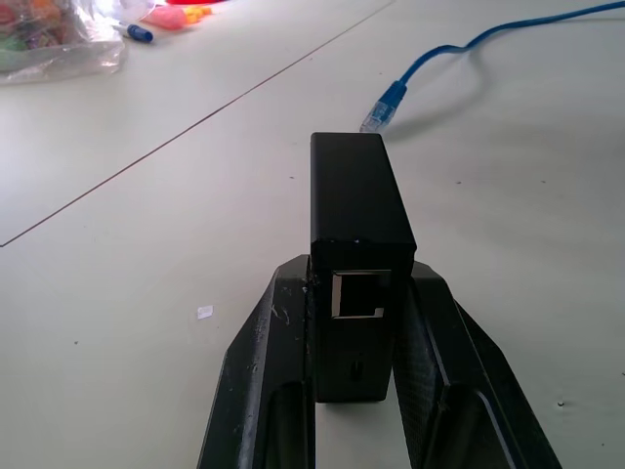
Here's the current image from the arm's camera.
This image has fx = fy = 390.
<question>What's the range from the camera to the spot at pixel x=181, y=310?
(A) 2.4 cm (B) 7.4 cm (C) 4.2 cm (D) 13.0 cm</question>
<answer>(D) 13.0 cm</answer>
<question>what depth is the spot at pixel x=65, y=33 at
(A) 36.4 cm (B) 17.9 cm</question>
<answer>(A) 36.4 cm</answer>
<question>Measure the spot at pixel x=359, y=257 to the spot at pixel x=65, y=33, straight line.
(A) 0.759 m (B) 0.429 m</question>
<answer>(B) 0.429 m</answer>
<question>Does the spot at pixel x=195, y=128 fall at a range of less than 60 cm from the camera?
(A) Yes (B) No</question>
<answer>(A) Yes</answer>
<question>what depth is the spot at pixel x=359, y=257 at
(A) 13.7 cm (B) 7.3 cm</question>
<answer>(B) 7.3 cm</answer>
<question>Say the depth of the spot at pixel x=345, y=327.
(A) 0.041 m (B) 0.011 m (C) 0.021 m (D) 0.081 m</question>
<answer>(D) 0.081 m</answer>
